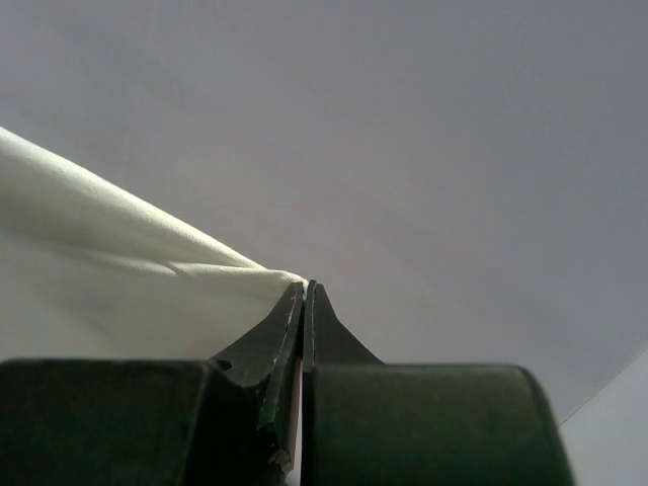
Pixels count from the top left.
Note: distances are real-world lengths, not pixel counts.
The vector from the spot at (575,190) to the spot at (608,362) has a length of 20.7 cm.
From the spot at (595,423) to the spot at (608,421) it is 1.8 cm.
The distance from the camera to the spot at (608,362) is 46.0 cm.
